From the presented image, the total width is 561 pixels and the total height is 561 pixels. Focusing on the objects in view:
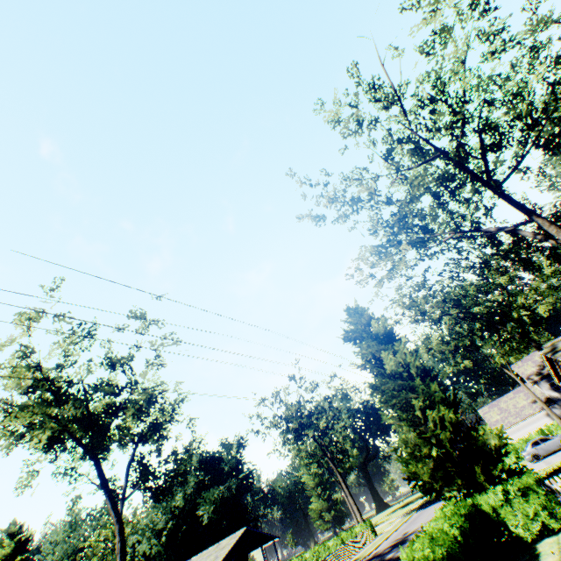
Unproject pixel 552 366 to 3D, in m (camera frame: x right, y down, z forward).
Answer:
(23.97, 7.60, 24.70)

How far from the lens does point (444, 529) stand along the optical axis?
8984mm

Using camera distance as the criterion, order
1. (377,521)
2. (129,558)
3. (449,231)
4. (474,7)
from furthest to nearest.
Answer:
1. (377,521)
2. (129,558)
3. (449,231)
4. (474,7)

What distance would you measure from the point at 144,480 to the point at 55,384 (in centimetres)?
949

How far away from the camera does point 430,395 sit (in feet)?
61.2

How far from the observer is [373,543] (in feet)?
102

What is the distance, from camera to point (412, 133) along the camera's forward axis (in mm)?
16203

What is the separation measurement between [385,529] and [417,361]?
34167mm

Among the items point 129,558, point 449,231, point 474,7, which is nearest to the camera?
point 474,7

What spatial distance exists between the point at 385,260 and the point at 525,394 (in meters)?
50.9

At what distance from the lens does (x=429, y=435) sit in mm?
17688

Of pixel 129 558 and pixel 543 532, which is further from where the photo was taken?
pixel 129 558

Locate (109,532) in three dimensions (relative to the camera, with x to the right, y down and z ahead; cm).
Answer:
(-3771, 5545, 6172)

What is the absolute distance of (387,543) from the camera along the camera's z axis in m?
27.6

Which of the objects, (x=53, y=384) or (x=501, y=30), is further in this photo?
(x=53, y=384)

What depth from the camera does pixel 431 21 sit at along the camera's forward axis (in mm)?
14133

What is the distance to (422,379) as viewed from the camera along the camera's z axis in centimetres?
2056

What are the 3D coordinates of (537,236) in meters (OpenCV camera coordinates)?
(14.79, -2.54, 16.12)

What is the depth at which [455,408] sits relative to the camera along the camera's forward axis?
1850cm

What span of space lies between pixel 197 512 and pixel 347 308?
46.4 m

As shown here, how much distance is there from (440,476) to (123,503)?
21211 millimetres

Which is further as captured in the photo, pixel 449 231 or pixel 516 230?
pixel 449 231

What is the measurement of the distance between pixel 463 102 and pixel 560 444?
110ft
